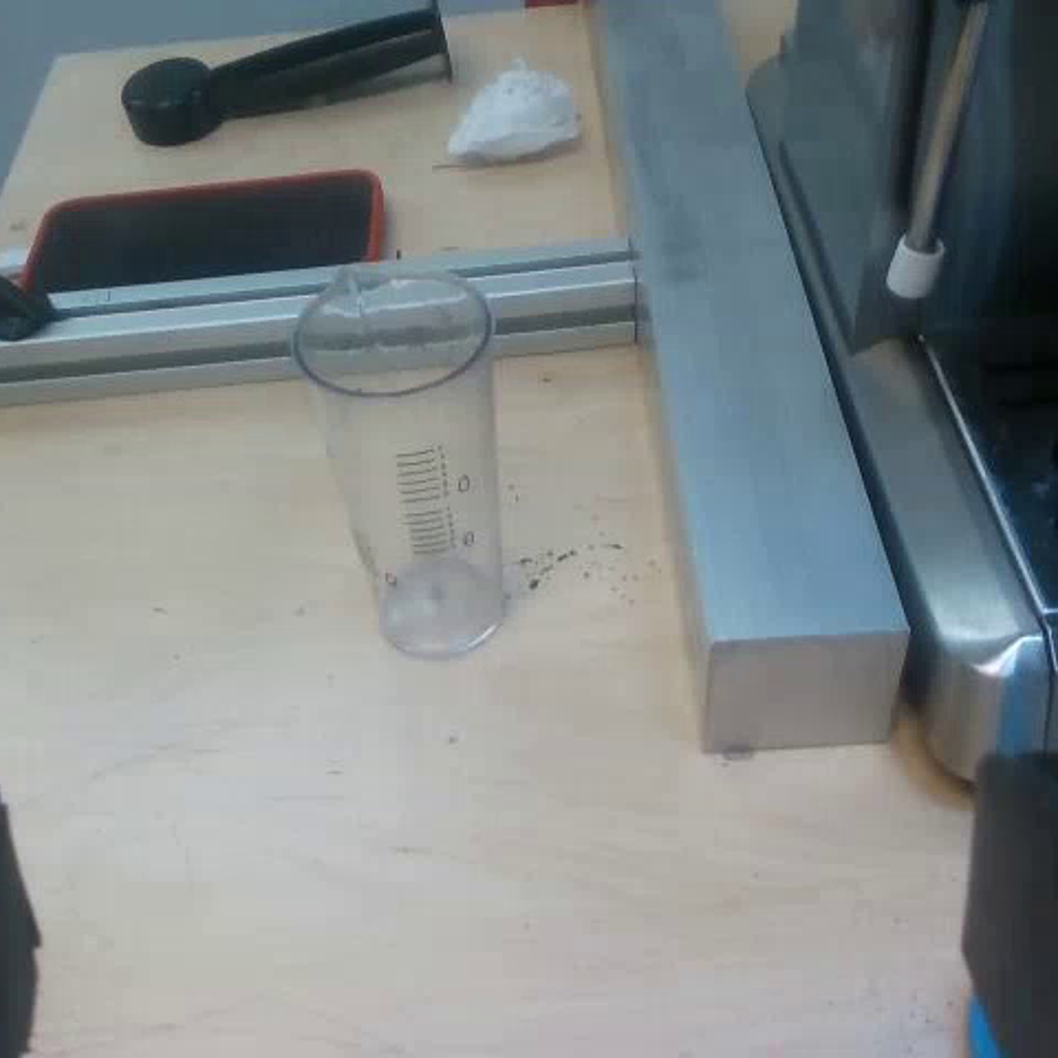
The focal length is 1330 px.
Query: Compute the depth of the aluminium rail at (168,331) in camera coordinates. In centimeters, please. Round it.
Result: About 49 centimeters
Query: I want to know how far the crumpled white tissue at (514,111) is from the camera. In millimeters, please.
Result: About 580 millimeters
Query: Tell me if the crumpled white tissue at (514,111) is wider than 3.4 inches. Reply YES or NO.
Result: NO
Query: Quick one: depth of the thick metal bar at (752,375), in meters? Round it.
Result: About 0.41 meters
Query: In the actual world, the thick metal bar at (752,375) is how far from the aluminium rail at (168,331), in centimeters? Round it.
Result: About 21 centimeters
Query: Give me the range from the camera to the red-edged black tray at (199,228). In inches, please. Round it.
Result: About 22 inches
